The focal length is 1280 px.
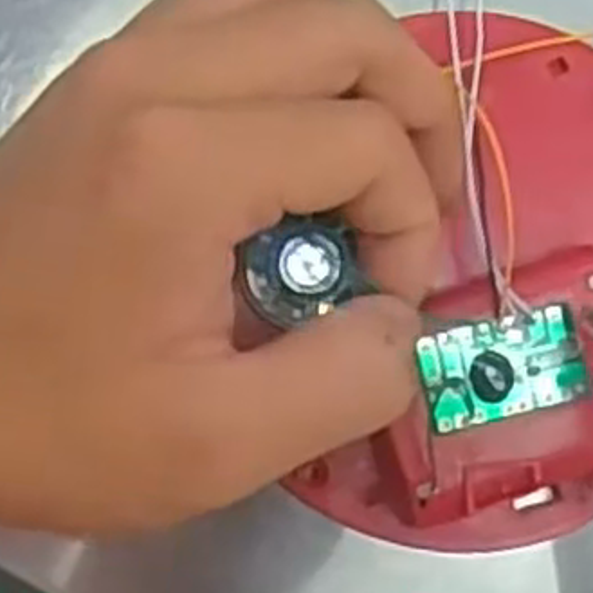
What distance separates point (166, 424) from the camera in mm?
225

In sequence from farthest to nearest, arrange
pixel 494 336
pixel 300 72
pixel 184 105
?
pixel 494 336 > pixel 300 72 > pixel 184 105

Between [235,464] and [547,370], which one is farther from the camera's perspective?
[547,370]

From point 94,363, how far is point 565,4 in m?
0.155

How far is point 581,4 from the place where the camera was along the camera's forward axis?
0.307 meters

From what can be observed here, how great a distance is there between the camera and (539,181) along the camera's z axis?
0.984 feet

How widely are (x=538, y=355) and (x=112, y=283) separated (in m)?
0.102

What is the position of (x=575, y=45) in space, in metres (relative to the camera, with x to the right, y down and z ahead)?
(0.066, -0.059, 0.299)

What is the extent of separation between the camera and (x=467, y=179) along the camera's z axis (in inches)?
10.93

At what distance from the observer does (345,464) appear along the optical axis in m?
0.289

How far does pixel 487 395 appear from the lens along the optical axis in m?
0.276

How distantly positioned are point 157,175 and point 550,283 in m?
0.101

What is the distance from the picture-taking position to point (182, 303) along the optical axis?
22.7 centimetres

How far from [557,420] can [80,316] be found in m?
0.111

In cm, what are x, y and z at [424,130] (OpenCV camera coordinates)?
(2.7, -3.5, 27.0)

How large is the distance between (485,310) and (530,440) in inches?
1.18

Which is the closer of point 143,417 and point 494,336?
point 143,417

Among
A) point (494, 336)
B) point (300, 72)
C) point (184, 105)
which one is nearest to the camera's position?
point (184, 105)

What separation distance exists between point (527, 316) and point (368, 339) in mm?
55

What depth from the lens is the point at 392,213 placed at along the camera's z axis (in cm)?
25.1

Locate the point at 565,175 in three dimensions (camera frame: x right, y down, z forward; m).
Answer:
(0.064, -0.029, 0.300)

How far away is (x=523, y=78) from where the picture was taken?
29.9 centimetres
